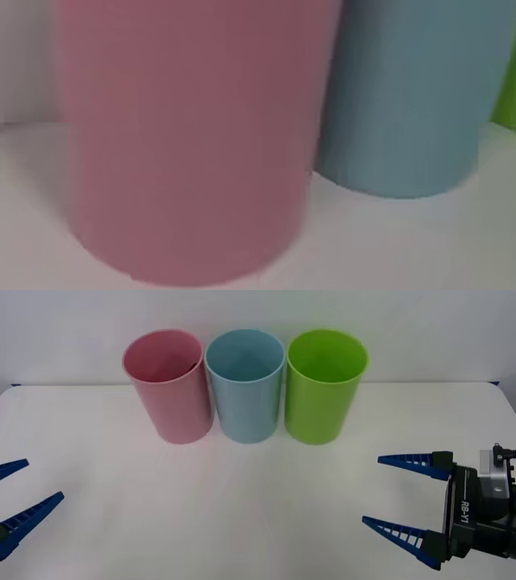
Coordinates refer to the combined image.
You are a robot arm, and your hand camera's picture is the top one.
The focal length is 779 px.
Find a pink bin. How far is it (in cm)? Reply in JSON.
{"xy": [194, 56], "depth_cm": 35.9}
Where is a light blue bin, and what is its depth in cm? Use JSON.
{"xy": [432, 4], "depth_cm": 45.2}
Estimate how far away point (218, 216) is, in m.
0.424
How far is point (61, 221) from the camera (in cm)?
48.4
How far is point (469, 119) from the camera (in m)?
0.520
